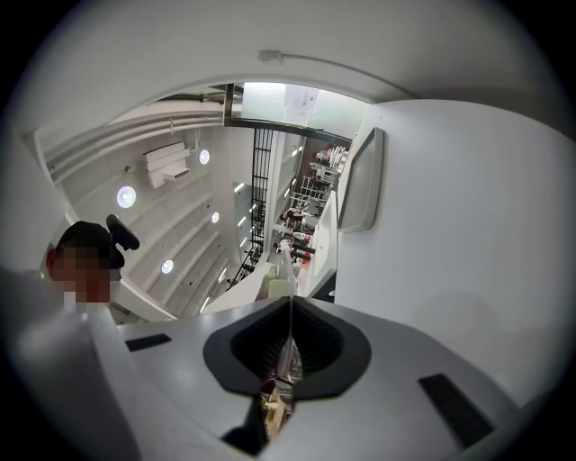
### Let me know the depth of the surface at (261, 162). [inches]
206 in

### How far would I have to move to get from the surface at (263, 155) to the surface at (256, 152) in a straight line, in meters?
0.28 m

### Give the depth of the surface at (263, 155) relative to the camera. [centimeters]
507 cm

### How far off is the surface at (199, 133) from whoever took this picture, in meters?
3.65 m

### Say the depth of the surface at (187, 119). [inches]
106 in

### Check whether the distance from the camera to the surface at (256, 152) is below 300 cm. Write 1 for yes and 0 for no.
0

